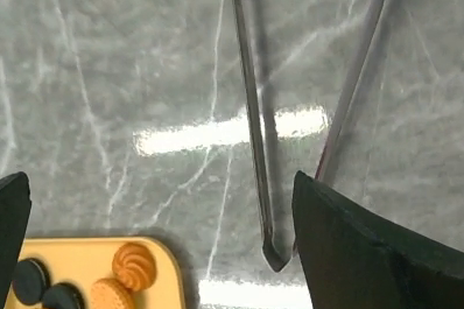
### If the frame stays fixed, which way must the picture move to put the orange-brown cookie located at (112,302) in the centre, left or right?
right

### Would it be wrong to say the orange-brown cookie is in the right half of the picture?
yes

